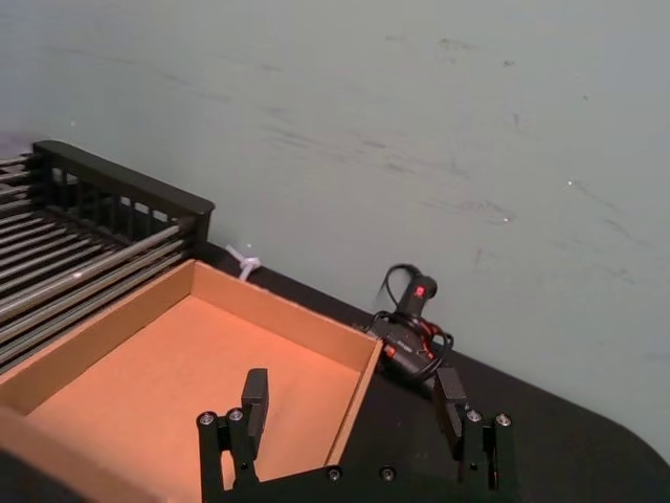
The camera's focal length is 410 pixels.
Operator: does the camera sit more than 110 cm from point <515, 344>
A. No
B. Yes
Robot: A
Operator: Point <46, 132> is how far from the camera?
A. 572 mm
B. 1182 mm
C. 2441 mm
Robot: A
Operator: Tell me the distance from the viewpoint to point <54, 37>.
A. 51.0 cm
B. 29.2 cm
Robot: A
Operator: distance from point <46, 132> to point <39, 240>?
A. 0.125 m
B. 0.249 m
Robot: B
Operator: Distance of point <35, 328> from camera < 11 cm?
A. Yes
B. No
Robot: B
